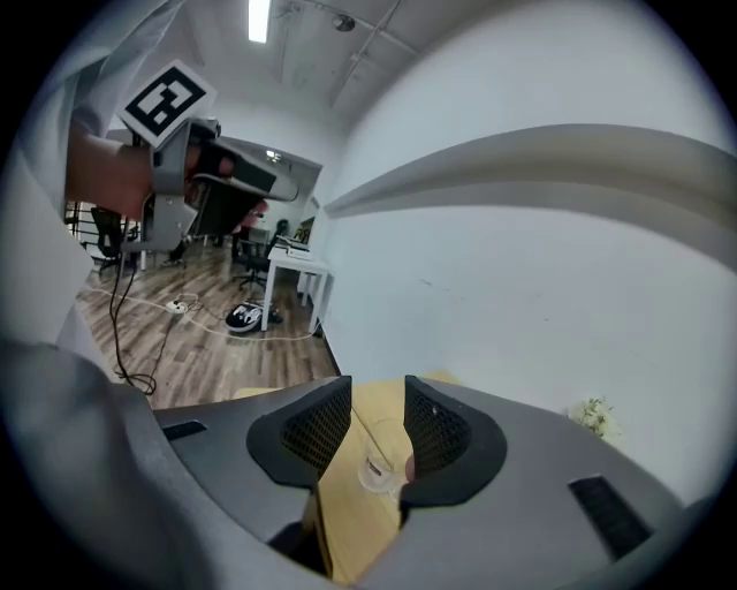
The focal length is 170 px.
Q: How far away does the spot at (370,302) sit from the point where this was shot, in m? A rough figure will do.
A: roughly 1.05 meters
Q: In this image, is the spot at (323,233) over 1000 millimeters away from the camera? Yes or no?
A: yes
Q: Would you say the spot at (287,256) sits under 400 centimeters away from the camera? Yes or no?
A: yes
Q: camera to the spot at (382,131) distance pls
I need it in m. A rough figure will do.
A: roughly 0.93 meters
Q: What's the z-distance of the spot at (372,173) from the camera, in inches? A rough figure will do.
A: roughly 38 inches
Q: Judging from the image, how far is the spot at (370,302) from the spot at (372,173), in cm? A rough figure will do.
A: roughly 81 centimeters
